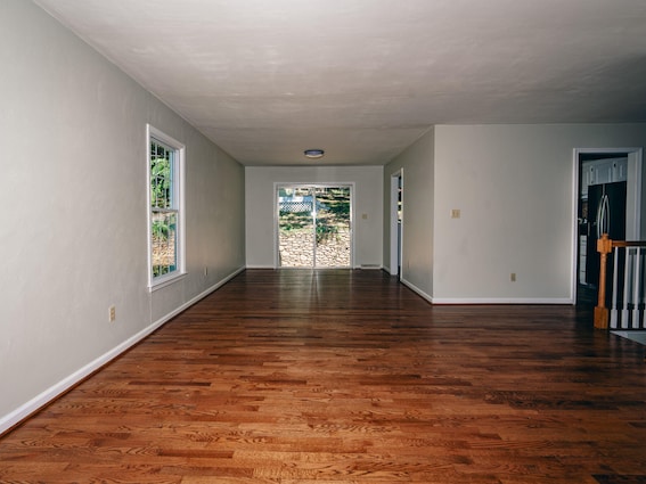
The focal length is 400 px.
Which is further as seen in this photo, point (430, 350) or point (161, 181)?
point (161, 181)

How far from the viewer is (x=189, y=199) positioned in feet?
16.2

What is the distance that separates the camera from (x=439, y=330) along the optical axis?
161 inches

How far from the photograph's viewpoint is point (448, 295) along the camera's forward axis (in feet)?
17.6

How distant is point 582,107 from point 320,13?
3.62 m

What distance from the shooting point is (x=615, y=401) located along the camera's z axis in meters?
2.50

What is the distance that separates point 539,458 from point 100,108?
3.48 meters

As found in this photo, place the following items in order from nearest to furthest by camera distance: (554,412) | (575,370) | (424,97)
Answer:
(554,412) → (575,370) → (424,97)

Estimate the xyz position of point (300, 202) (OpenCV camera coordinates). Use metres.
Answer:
(-0.53, -0.92, 9.17)

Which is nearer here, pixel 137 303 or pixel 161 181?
pixel 137 303

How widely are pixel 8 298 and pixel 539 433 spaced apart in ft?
9.25

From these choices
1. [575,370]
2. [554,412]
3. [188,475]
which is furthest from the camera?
[575,370]

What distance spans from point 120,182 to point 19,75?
1.19 metres

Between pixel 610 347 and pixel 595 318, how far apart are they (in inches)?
31.5

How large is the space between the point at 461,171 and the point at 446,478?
4.28m

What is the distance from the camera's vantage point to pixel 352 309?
5052 mm

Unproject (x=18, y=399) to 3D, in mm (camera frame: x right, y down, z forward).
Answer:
(-1633, 843, 2082)

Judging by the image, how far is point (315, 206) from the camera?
914 cm

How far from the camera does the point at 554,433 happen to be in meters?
2.09

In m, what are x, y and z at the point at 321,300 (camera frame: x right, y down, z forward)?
(-0.02, 0.82, 5.62)

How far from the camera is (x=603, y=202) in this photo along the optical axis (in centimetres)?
640

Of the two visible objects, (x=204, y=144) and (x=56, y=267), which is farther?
(x=204, y=144)

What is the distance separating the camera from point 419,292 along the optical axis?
5.99 m
